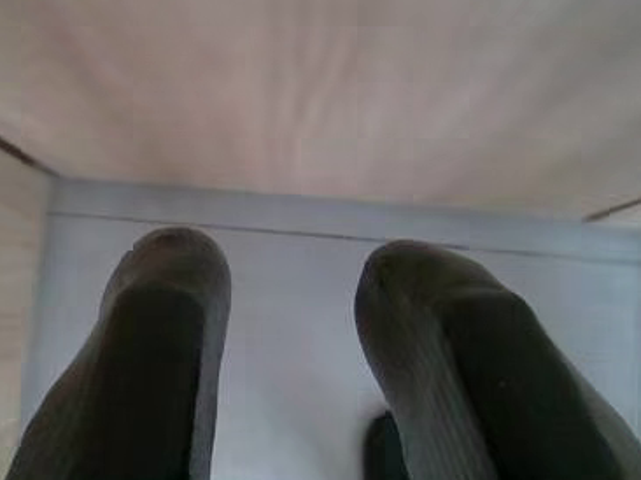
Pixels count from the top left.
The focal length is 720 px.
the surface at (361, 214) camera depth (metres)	0.666
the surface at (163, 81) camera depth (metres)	0.351
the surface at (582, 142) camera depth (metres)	0.403
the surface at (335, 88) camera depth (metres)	0.340
